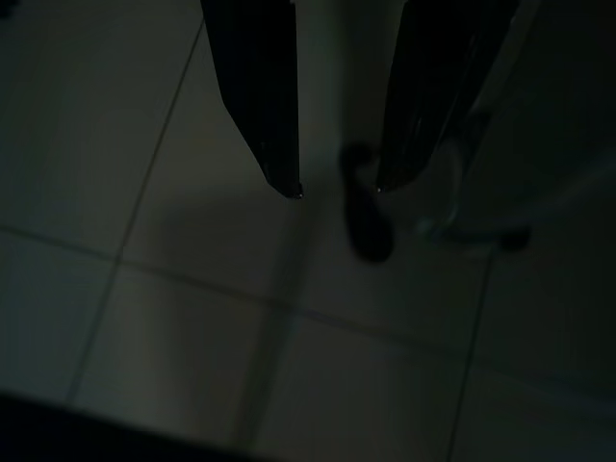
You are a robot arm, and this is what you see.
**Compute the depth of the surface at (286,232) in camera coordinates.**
61.1 centimeters

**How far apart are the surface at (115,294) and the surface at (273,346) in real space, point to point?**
26.1 centimeters

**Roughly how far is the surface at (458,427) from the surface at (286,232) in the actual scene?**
40.0 centimeters

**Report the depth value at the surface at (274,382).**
58.1 centimeters

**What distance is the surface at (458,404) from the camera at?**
58.5 centimeters

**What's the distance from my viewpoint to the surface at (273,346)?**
58.9 centimeters

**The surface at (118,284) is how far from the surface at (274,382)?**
28.7 centimeters

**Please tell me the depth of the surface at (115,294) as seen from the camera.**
59.5 centimeters

